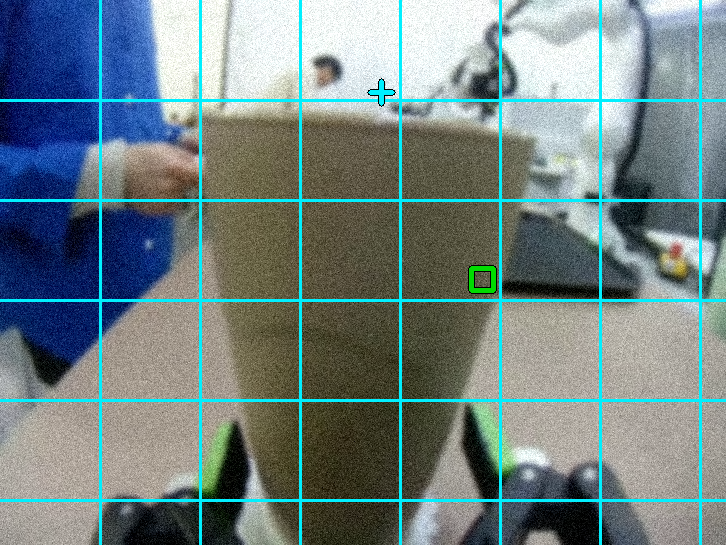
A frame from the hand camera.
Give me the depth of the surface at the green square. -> Roughly 0.089 m from the viewpoint.
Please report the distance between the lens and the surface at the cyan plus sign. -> 3.001 m from the camera.
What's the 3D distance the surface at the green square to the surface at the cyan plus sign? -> ~3.266 m
